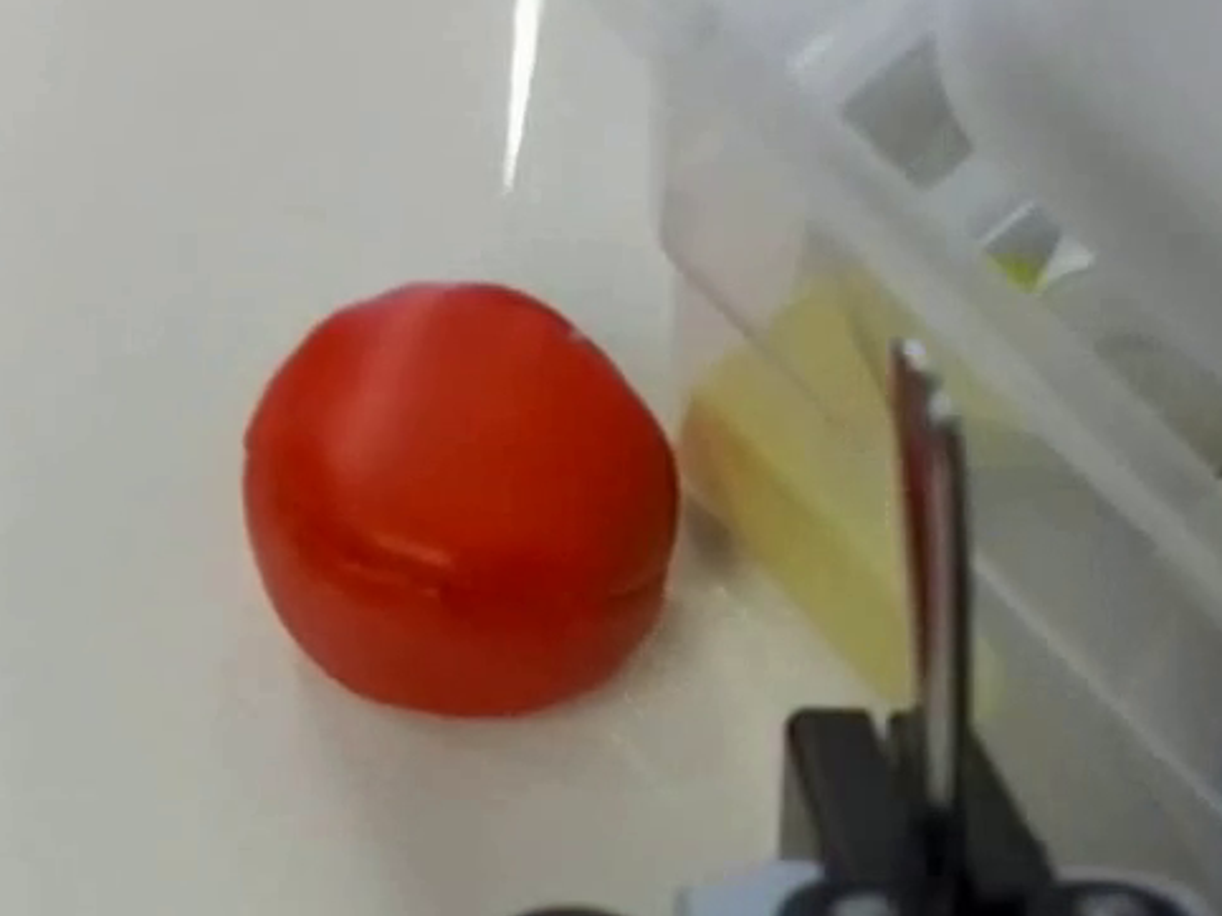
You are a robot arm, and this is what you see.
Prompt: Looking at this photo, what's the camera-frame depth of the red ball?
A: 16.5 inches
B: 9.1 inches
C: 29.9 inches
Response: B

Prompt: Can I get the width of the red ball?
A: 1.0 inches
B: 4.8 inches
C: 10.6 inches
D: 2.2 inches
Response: D

